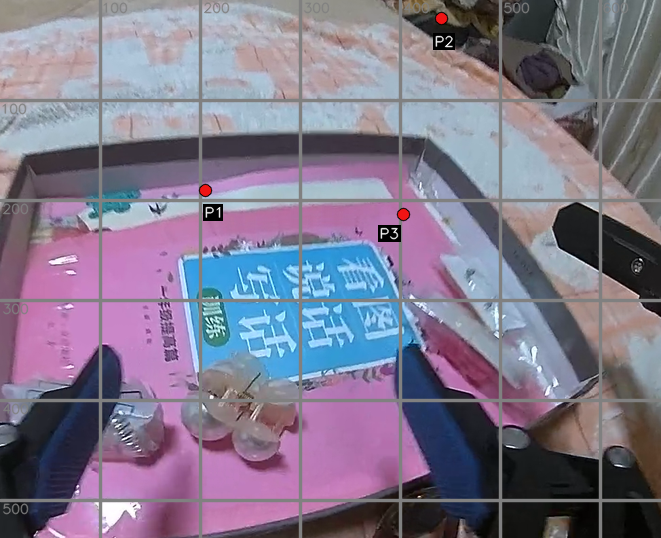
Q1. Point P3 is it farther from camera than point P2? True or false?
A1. False

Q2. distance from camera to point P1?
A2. Roughly 0.271 m.

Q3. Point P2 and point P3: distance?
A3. They're about 1.504 m apart.

